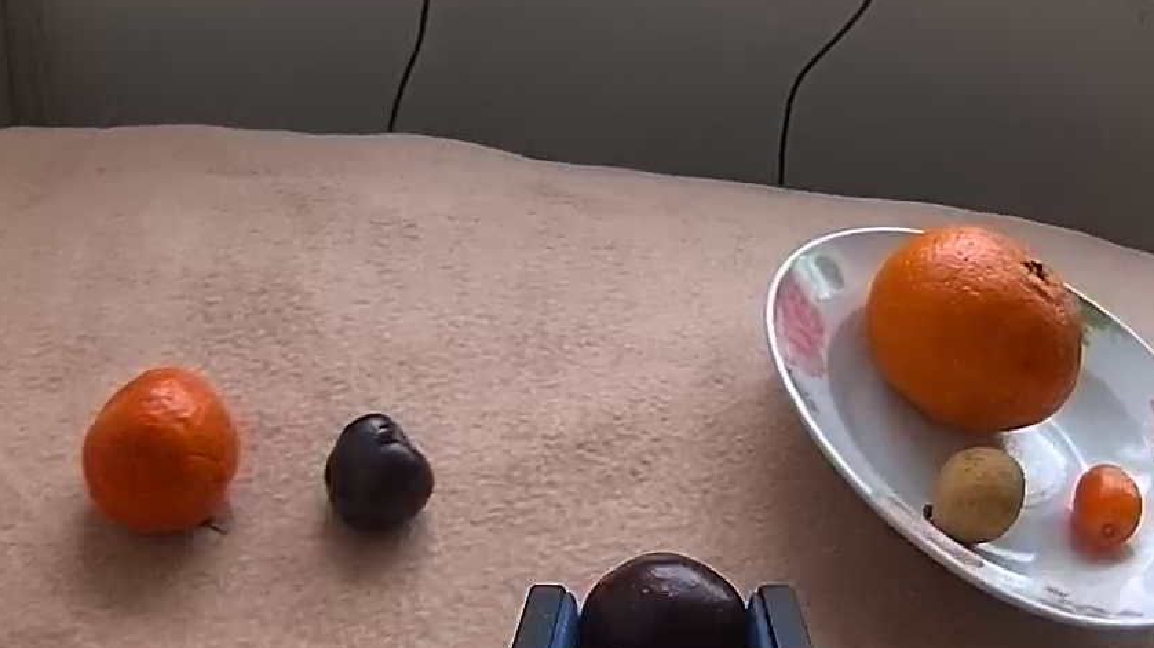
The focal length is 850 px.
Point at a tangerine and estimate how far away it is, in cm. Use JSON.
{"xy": [160, 449], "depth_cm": 16.3}
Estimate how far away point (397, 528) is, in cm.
19.7
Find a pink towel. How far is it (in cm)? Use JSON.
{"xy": [405, 304], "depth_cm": 25.5}
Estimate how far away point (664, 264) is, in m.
0.308
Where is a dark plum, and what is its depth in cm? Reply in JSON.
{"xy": [661, 634], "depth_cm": 10.7}
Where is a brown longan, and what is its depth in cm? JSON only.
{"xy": [977, 494], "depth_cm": 22.3}
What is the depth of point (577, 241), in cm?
30.5
